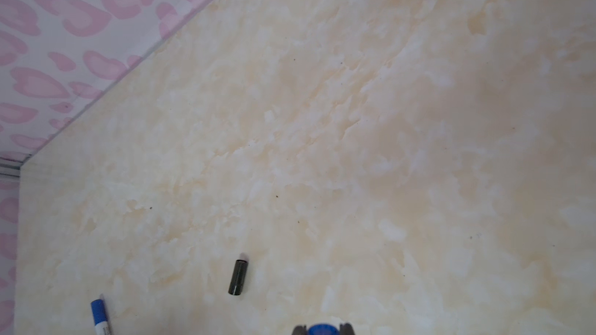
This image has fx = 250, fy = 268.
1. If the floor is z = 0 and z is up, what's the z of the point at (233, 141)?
0.000 meters
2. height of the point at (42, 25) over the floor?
0.093 meters
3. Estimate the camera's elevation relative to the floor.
0.234 meters
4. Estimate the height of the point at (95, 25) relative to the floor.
0.053 meters
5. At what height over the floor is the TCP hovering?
0.141 meters
